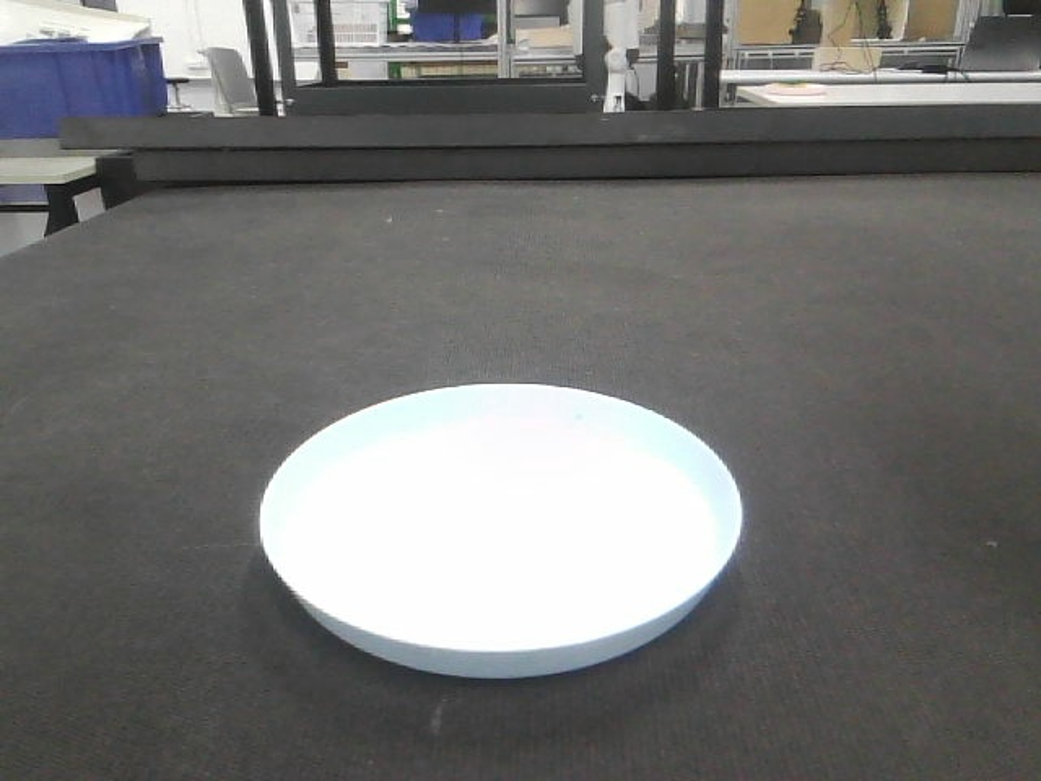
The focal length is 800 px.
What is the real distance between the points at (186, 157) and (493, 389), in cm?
83.4
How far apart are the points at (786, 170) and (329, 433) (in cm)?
81.1
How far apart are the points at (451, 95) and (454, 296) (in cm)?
130.0
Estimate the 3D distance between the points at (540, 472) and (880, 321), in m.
0.314
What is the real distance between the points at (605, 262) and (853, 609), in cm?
44.0
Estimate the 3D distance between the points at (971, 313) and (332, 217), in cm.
60.6
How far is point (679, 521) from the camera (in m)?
0.324
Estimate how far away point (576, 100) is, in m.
1.742
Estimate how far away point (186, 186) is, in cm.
105.5
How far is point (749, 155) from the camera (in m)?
0.987
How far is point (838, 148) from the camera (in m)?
0.977
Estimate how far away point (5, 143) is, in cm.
161.2
